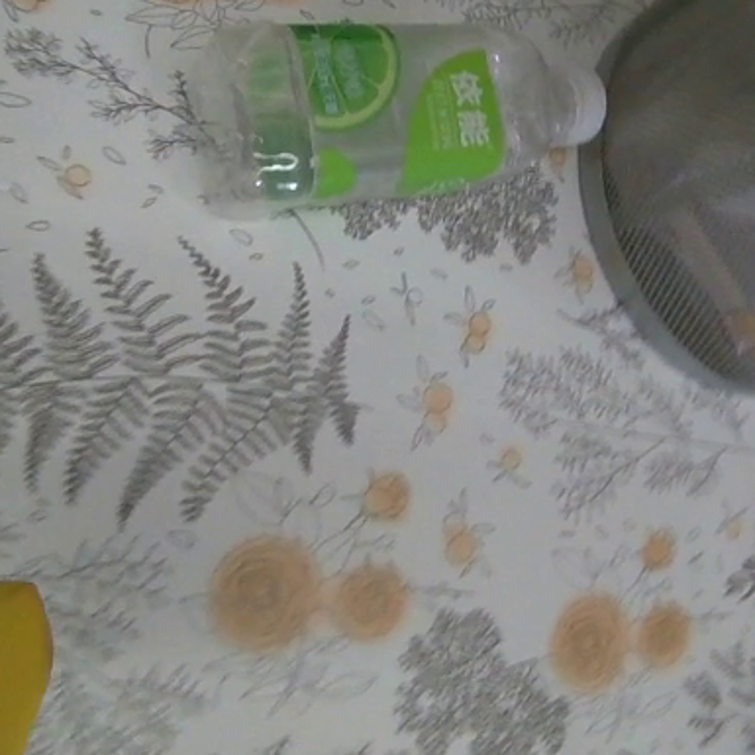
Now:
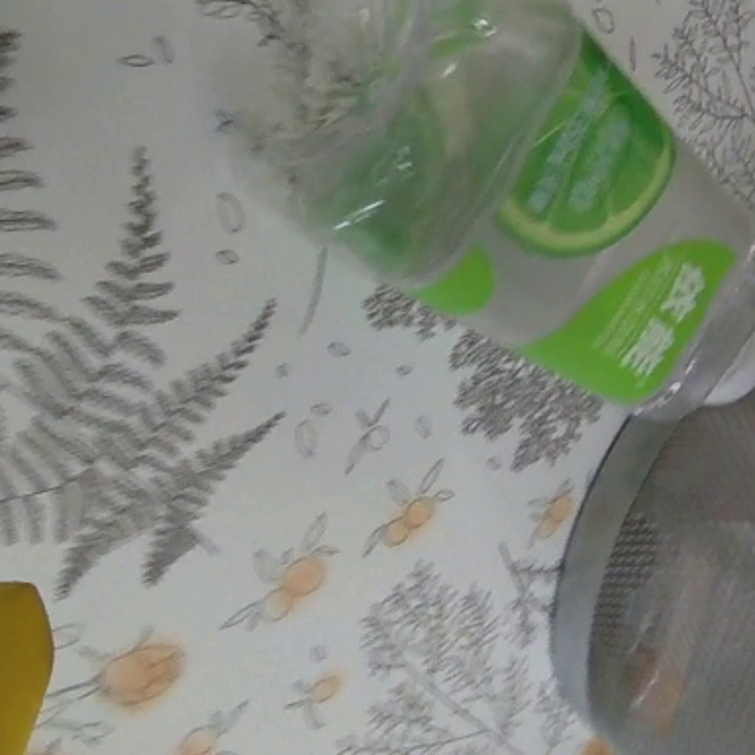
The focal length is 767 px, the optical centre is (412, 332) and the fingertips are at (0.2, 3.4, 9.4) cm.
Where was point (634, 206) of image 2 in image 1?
[389, 72]
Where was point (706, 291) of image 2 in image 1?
[483, 77]
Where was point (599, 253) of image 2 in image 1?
[390, 105]
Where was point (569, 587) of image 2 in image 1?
[638, 312]
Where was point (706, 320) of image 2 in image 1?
[500, 91]
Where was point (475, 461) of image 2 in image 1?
[492, 274]
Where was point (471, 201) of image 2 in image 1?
[302, 132]
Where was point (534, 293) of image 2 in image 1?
[374, 146]
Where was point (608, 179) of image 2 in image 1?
[361, 72]
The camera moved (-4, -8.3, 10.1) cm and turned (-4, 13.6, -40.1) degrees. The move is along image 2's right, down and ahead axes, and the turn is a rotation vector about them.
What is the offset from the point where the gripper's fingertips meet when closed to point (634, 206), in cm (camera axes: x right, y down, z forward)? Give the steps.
Same point in image 1: (389, 72)
Lens distortion: small
With the camera's turn undone = (389, 72) rotated by (4, -13.6, 40.1) degrees = (415, -1)
Shift in x = 415 - 634 = -219 px
Pixels from centre = 415 - 412 = 3 px
Depth = (focal length × move right - pixels from centre × move ahead) / shift = (767 × (-4) - 3 × 10.1) / (-219) = (-3068 - 30.3) / (-219) = -3098.3 / (-219) = 14.1 cm
Right of the camera = (x - centre x) × depth / focal length = (634 - 412) × 14.1 / 767 = 4.1 cm
Down from the camera = (y - centre y) × depth / focal length = (206 - 332) × 14.1 / 767 = -2.3 cm
From the fingertips = (right, down, depth) - fingertips = (4.1, -2.3, 14.1) - (0.2, 3.4, 9.4) = (3.9, -5.7, 4.7) cm
Would closing now pinch that exact spot? no
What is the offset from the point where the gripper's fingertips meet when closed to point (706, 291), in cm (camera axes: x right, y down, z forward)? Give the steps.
Same point in image 1: (483, 77)
Lens distortion: small
With the camera's turn undone = (483, 77) rotated by (4, -13.6, 40.1) degrees = (481, 72)
Shift in x = 481 - 706 = -225 px
Pixels from centre = 481 - 412 = 69 px
Depth = (focal length × move right - pixels from centre × move ahead) / shift = (767 × (-4) - 69 × 10.1) / (-225) = (-3068 - 696.9) / (-225) = -3764.9 / (-225) = 16.7 cm
Right of the camera = (x - centre x) × depth / focal length = (706 - 412) × 16.7 / 767 = 6.4 cm
Down from the camera = (y - centre y) × depth / focal length = (291 - 332) × 16.7 / 767 = -0.9 cm
From the fingertips = (right, down, depth) - fingertips = (6.4, -0.9, 16.7) - (0.2, 3.4, 9.4) = (6.2, -4.3, 7.3) cm
Would closing now pinch that exact spot? no
